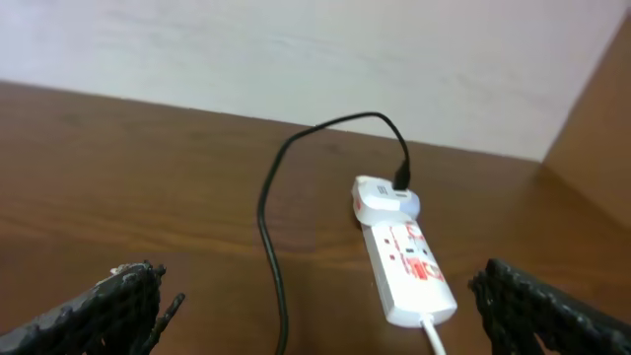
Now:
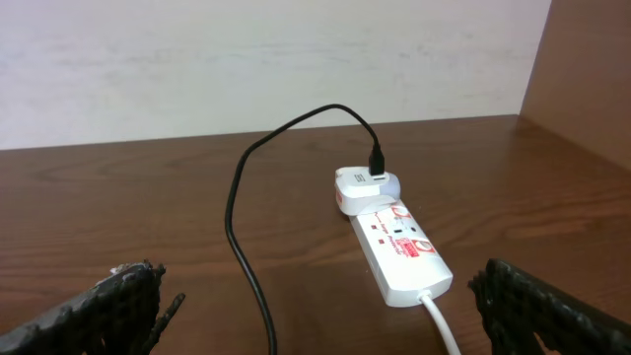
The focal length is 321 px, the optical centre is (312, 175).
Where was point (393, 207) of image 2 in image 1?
[408, 226]
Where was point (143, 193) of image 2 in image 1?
[162, 158]
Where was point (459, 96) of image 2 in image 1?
[487, 131]
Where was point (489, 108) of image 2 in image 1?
[513, 150]
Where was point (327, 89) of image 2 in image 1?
[361, 96]
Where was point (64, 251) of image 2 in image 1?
[77, 198]
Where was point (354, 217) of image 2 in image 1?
[368, 227]
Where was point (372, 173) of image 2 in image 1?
[395, 187]
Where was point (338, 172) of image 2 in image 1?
[359, 179]
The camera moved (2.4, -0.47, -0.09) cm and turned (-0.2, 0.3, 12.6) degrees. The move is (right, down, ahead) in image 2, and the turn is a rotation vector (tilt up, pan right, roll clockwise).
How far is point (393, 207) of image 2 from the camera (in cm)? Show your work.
Same point in image 1: (408, 226)
Lens distortion: small
Without the rotation = (408, 226) rotated by (0.2, -0.3, -12.6) degrees = (415, 203)
Shift in x = 415 - 393 = 22 px
Pixels from centre = 415 - 312 = 103 px
Depth = (focal length * move right - pixels from centre * move ahead) / shift = (321 * 2.4 - 103 * (-0.09)) / 22 = (770.4 - (-9.27)) / 22 = 779.67 / 22 = 35.4 cm
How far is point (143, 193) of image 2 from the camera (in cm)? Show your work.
Same point in image 1: (162, 158)
Lens distortion: small
Without the rotation = (162, 158) rotated by (0.2, -0.3, -12.6) degrees = (160, 190)
Shift in x = 160 - 143 = 17 px
Pixels from centre = 160 - 312 = -152 px
Depth = (focal length * move right - pixels from centre * move ahead) / shift = (321 * 2.4 - (-152) * (-0.09)) / 17 = (770.4 - 13.68) / 17 = 756.72 / 17 = 44.5 cm
